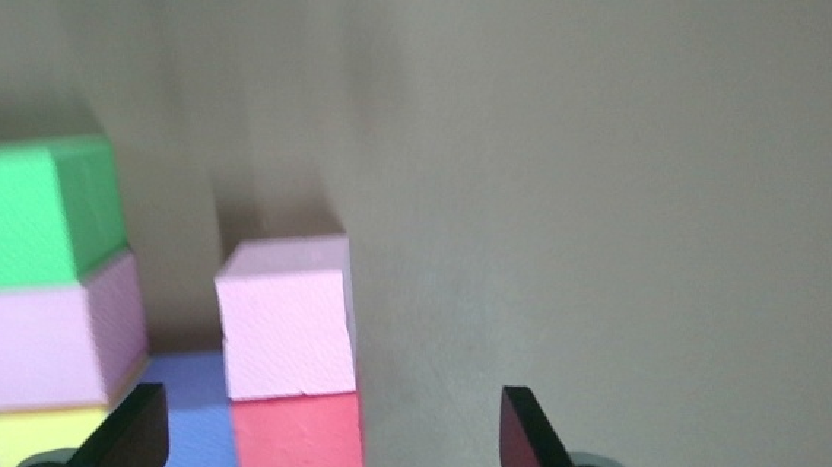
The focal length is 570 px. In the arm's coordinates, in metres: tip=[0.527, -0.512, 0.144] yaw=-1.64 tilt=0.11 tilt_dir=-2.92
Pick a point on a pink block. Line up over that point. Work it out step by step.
Pink block: pixel (285, 289)
Spot straight below the gripper: (339, 313)
Error right in the picture ~ -0.022 m
Error up in the picture ~ 0.011 m
Picture right, in the arm's axes = (cos(yaw), sin(yaw)) = (cos(-1.64), sin(-1.64)) = (-0.069, -0.998)
Picture up, in the arm's axes = (-sin(yaw), cos(yaw)) = (0.998, -0.069)
Move = error right * picture right + error up * picture up = -0.022 * (-0.069, -0.998) + 0.011 * (0.998, -0.069) = (0.012, 0.021) m
Target = tip + move = (0.527, -0.512) + (0.012, 0.021) = (0.539, -0.491) m
Distance to move = sqrt(0.012**2 + 0.021**2) = 0.024 m
Lined up before the move (within 0.02 m)? 0.024 >= 0.02, so no
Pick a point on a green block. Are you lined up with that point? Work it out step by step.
Green block: pixel (22, 213)
Spot straight below the gripper: (339, 313)
Error right in the picture ~ -0.137 m
Error up in the picture ~ 0.044 m
Picture right, in the arm's axes = (cos(yaw), sin(yaw)) = (cos(-1.64), sin(-1.64)) = (-0.069, -0.998)
Picture up, in the arm's axes = (-sin(yaw), cos(yaw)) = (0.998, -0.069)
Move = error right * picture right + error up * picture up = -0.137 * (-0.069, -0.998) + 0.044 * (0.998, -0.069) = (0.053, 0.134) m
Target = tip + move = (0.527, -0.512) + (0.053, 0.134) = (0.580, -0.378) m
Distance to move = sqrt(0.053**2 + 0.134**2) = 0.144 m
Lined up (within 0.02 m)? 0.144 >= 0.02, so no
